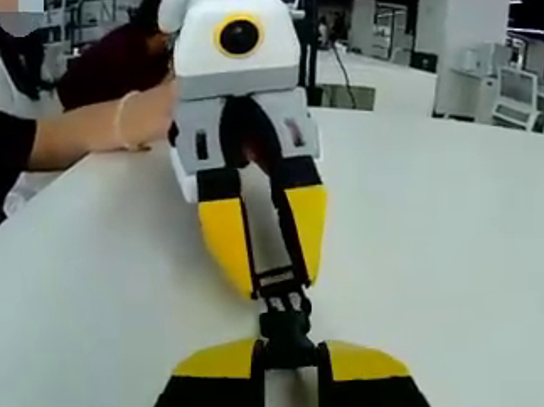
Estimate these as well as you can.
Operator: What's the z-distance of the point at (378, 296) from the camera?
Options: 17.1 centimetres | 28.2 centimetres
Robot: 17.1 centimetres
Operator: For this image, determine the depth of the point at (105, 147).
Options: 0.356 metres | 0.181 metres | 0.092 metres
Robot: 0.356 metres
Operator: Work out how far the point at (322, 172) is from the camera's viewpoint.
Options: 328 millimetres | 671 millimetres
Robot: 328 millimetres
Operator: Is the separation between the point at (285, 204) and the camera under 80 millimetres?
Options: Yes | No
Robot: No
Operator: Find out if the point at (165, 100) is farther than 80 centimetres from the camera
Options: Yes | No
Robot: No
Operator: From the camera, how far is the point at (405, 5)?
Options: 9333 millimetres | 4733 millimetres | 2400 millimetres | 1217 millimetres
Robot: 4733 millimetres
